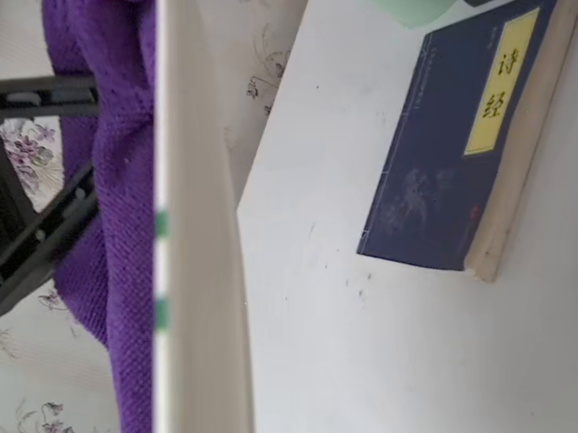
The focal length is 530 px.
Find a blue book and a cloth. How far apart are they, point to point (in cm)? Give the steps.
Blue book: pixel (465, 137), depth ~ 37.9 cm
Cloth: pixel (121, 196), depth ~ 13.8 cm
Offset across the image ~ 21.1 cm
Depth offset = 37.9 - 13.8 = 24.1 cm
Total distance = sqrt(offset across the image**2 + depth offset**2) = sqrt(21.1**2 + 24.1**2) = 32.0 cm
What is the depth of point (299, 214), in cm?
56.6
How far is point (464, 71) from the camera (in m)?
0.400
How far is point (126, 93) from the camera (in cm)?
13.3
